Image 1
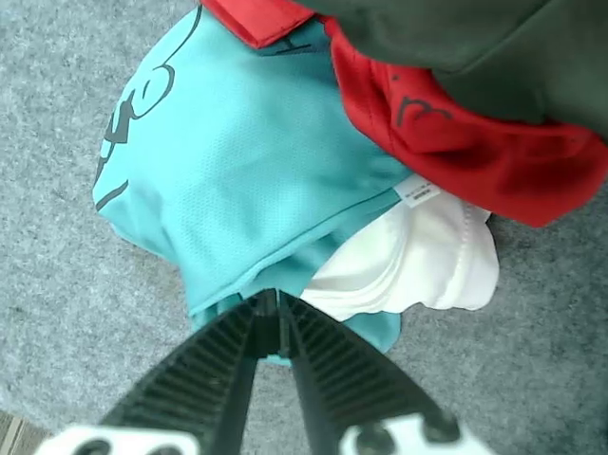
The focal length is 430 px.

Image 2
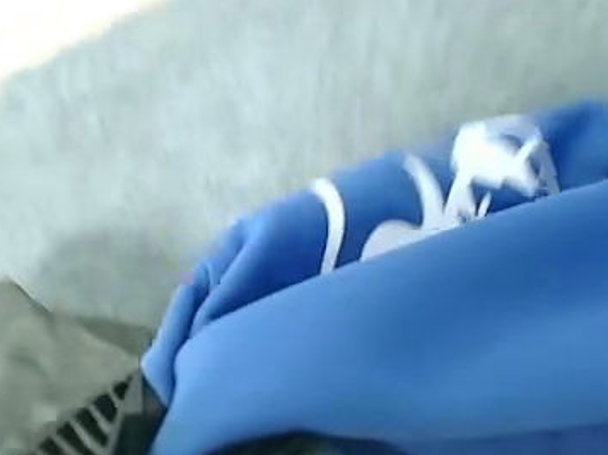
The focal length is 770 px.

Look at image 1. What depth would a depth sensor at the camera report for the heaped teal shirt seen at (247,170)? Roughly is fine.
17 cm
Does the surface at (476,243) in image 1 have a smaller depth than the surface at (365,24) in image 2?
yep
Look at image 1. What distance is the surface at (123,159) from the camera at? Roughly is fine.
20 cm
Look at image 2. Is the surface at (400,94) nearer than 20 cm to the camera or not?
nope
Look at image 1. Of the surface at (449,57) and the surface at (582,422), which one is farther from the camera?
the surface at (582,422)
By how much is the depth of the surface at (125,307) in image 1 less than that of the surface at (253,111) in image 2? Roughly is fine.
13 cm
